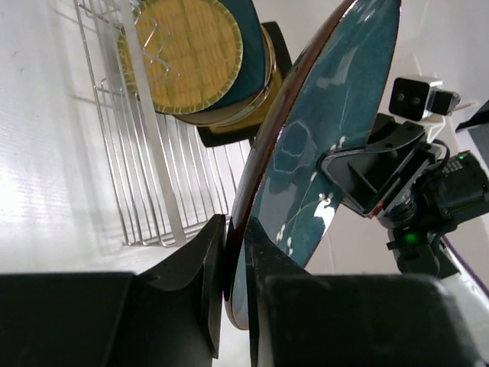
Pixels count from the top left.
Query: How far are you from the yellow woven-look plate seen at (194, 49)? Measure from the fingertips.
1: 67 centimeters 2: 18 centimeters 3: 35 centimeters 4: 9 centimeters
Result: 3
